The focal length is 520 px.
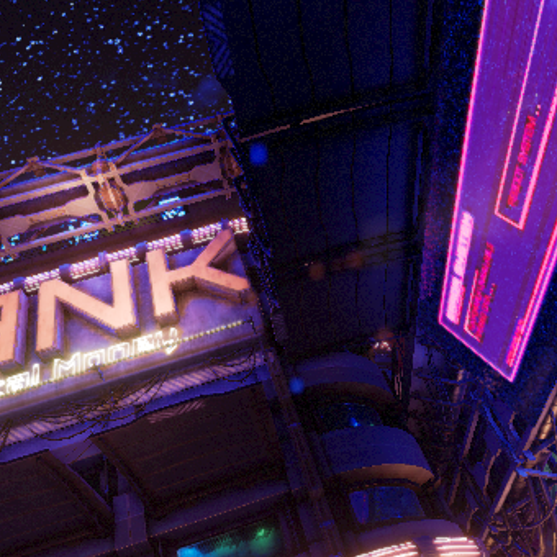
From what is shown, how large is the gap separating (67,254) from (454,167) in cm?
2064

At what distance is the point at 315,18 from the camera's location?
992cm

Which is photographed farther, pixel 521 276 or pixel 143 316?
pixel 143 316

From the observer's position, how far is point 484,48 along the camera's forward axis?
930cm

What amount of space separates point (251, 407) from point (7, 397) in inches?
356

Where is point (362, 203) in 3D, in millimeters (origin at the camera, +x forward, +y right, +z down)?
(13377, 2158, -1885)

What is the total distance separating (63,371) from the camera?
1729 centimetres

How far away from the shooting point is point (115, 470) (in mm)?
16343

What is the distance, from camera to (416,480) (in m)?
16.5

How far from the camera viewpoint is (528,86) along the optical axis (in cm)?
891

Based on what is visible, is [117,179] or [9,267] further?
[9,267]

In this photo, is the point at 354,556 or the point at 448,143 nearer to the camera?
the point at 448,143

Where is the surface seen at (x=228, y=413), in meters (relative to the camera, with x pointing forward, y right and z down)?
(12.77, -1.21, 3.32)

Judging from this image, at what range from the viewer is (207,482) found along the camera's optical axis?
14.7m

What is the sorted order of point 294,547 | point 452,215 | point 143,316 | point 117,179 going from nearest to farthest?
point 452,215 < point 294,547 < point 143,316 < point 117,179

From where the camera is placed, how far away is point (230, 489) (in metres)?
14.9

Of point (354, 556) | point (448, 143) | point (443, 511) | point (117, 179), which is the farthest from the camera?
point (117, 179)

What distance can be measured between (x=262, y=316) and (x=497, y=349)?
8192mm

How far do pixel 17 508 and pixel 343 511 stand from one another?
8550 mm

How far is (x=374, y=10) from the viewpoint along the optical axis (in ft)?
33.1

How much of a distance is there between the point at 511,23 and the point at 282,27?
397 cm

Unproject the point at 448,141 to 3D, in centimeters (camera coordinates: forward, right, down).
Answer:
(1118, 361, -290)

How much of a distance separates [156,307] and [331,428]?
7075mm
